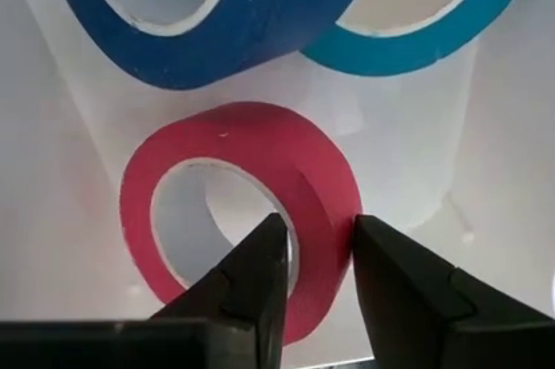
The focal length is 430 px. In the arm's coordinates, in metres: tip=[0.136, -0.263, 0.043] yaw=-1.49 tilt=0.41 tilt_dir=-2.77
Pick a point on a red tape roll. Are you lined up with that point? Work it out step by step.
Red tape roll: pixel (234, 135)
Where the gripper would land: (317, 227)
Error right in the image ≈ -0.018 m
Error up in the image ≈ 0.022 m
Image right, in the arm's axes = (cos(yaw), sin(yaw)) = (cos(-1.49), sin(-1.49)) = (0.081, -0.997)
Image up, in the arm's axes = (-sin(yaw), cos(yaw)) = (0.997, 0.081)
Move = error right × image right + error up × image up = -0.018 × (0.081, -0.997) + 0.022 × (0.997, 0.081) = (0.020, 0.020) m
Target = tip + move = (0.136, -0.263) + (0.020, 0.020) = (0.156, -0.243) m
Length of the move = √(0.020² + 0.020²) = 0.028 m
Lined up (within 0.02 m)? 0.028 ≥ 0.02, so no
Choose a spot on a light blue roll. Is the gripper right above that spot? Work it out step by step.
Light blue roll: pixel (450, 15)
Where the gripper would land: (317, 227)
Error right in the image ≈ 0.033 m
Error up in the image ≈ 0.045 m
Image right, in the arm's axes = (cos(yaw), sin(yaw)) = (cos(-1.49), sin(-1.49)) = (0.081, -0.997)
Image up, in the arm's axes = (-sin(yaw), cos(yaw)) = (0.997, 0.081)
Move = error right × image right + error up × image up = 0.033 × (0.081, -0.997) + 0.045 × (0.997, 0.081) = (0.048, -0.029) m
Target = tip + move = (0.136, -0.263) + (0.048, -0.029) = (0.184, -0.292) m
Length of the move = √(0.048² + (-0.029)²) = 0.056 m
Lined up (within 0.02 m)? 0.056 ≥ 0.02, so no
